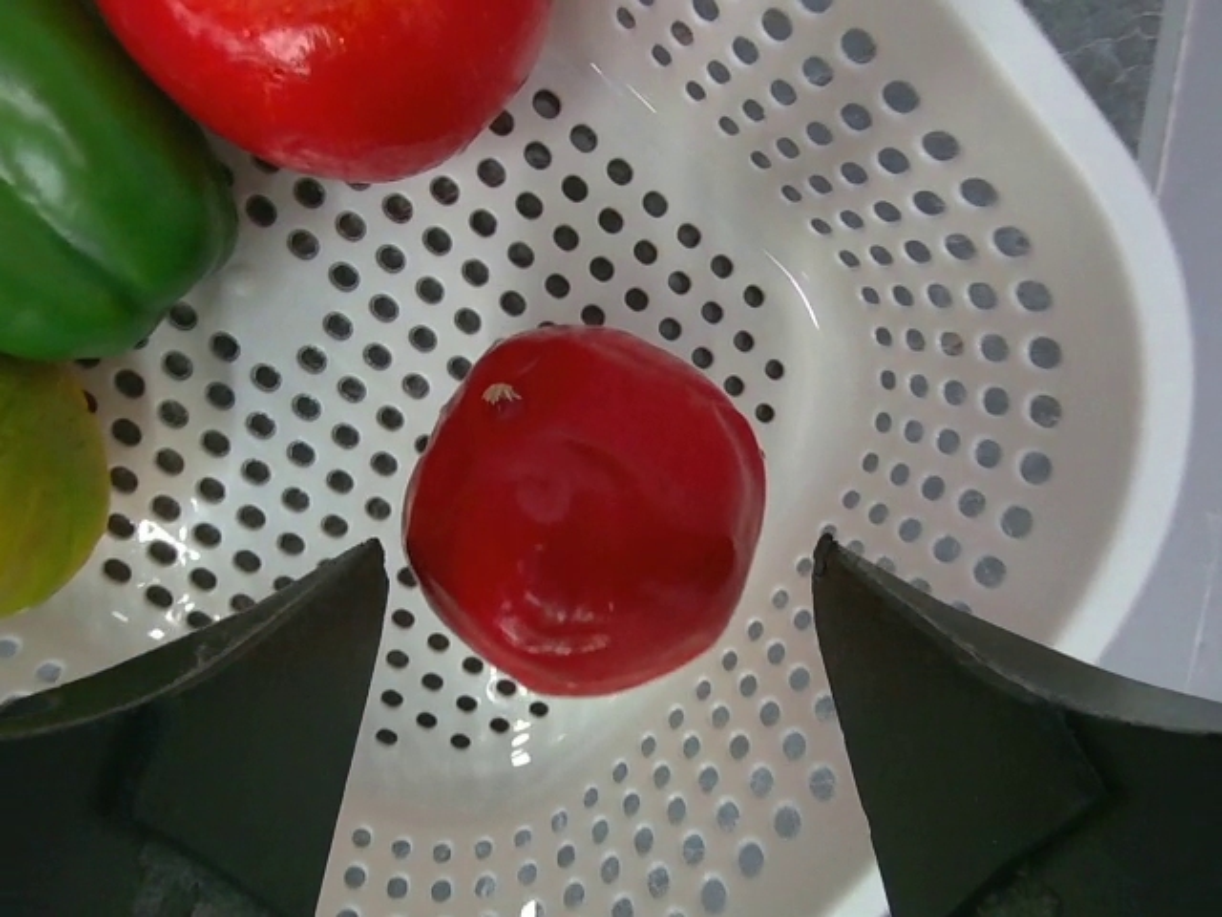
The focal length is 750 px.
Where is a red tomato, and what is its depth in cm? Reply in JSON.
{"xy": [583, 511], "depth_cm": 13.1}
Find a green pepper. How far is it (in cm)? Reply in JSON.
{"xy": [117, 201], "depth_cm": 13.1}
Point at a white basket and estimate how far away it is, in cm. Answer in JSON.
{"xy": [867, 209], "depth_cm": 16.5}
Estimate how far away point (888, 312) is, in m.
0.186
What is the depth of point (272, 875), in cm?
9.9
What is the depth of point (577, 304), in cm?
19.4
